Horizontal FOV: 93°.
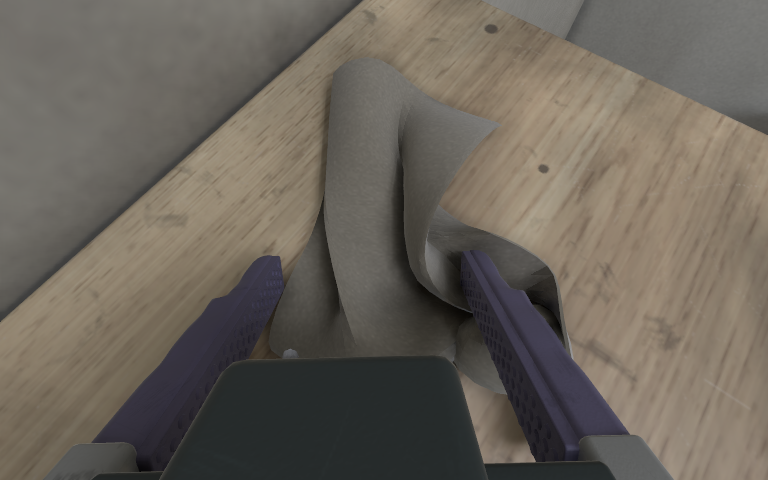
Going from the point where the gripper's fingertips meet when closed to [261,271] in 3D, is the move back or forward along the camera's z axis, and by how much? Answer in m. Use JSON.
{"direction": "back", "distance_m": 0.018}

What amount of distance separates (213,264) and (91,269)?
0.218ft

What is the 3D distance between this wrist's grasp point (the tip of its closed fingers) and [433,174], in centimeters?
5.3

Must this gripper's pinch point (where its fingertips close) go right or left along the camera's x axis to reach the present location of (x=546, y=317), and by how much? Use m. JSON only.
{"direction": "right", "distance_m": 0.073}

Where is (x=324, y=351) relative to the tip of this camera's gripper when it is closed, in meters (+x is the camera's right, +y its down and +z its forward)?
(-0.020, 0.034, -0.010)

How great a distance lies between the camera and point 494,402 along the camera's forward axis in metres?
0.172

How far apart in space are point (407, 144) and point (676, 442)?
0.617ft

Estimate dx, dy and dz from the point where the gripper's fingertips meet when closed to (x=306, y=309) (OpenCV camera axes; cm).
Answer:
(-3.2, 2.0, 1.2)

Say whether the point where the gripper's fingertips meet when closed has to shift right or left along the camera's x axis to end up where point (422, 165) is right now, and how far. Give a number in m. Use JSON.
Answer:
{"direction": "right", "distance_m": 0.024}

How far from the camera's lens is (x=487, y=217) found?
20.7 cm

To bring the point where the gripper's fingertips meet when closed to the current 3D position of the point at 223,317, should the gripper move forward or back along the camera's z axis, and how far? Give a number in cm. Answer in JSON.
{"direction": "back", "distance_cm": 5.1}

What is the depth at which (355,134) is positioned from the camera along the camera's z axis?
201mm

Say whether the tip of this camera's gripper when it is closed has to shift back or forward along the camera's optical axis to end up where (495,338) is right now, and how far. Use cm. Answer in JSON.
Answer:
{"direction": "back", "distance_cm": 5.3}

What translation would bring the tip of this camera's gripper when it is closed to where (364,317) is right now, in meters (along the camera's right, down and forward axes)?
(-0.003, 0.019, -0.014)

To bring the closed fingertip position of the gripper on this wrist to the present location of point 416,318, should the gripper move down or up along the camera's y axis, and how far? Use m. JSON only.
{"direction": "down", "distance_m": 0.022}

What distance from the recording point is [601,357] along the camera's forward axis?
7.01 inches

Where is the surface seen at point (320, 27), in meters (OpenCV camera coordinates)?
(-0.045, -0.151, 0.262)

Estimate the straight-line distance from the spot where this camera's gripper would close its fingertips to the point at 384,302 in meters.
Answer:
0.017

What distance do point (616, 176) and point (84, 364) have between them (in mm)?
302

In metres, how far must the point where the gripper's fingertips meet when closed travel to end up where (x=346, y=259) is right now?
0.013
